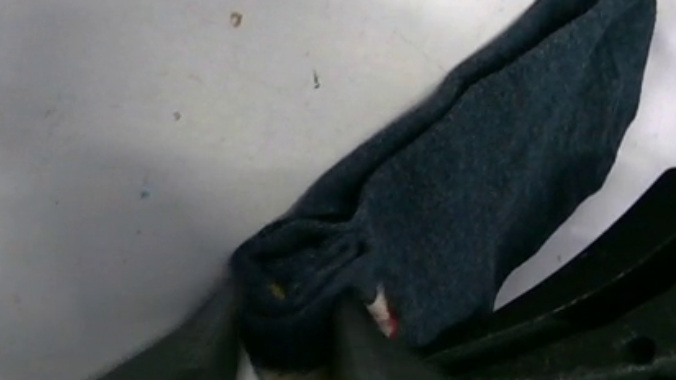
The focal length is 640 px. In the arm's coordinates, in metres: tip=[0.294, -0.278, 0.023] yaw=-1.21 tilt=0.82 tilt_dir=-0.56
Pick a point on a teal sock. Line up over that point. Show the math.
Teal sock: at (496, 131)
Spot straight below the gripper: (289, 294)
Error right in the picture ≈ 0.075 m
Error up in the picture ≈ 0.024 m
Picture right, in the arm's axes = (cos(yaw), sin(yaw)) = (cos(-1.21), sin(-1.21)) = (0.353, -0.936)
Picture up, in the arm's axes = (-sin(yaw), cos(yaw)) = (0.936, 0.353)
Move = error right × picture right + error up × picture up = 0.075 × (0.353, -0.936) + 0.024 × (0.936, 0.353) = (0.049, -0.062) m
New position = tip + move = (0.294, -0.278) + (0.049, -0.062) = (0.343, -0.340) m
Distance to move = √(0.049² + (-0.062)²) = 0.079 m
Lined up before the move (within 0.02 m)? 0.079 ≥ 0.02, so no
